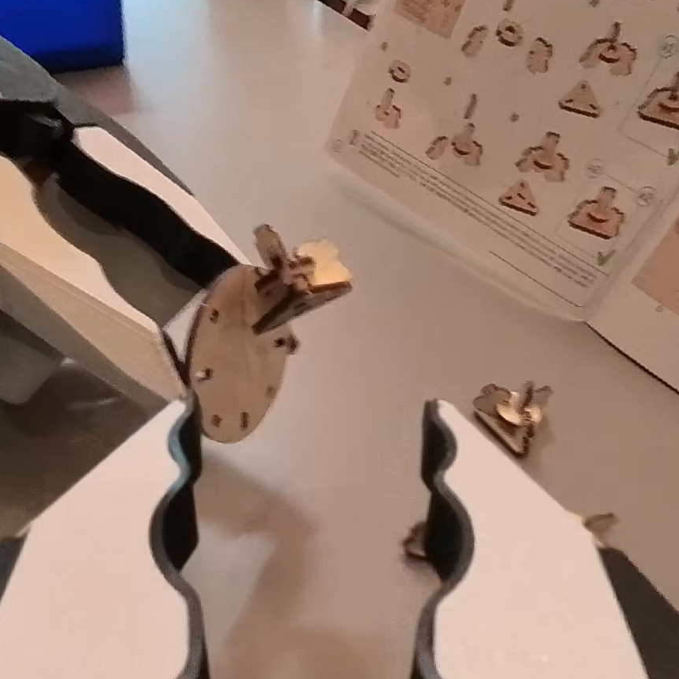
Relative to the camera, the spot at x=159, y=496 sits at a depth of 9.6 centimeters.
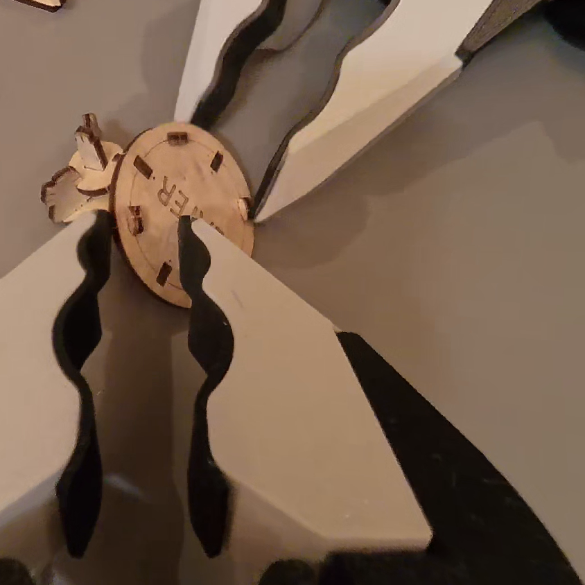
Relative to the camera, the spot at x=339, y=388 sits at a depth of 8.9 centimeters.
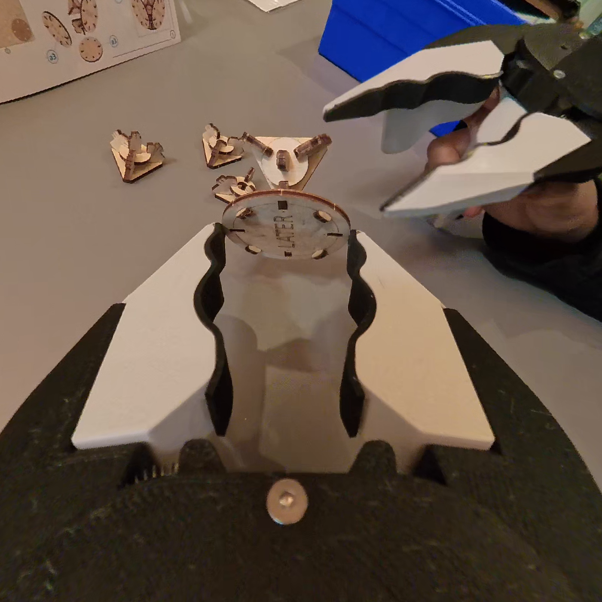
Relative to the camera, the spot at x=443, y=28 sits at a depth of 30.6 centimeters.
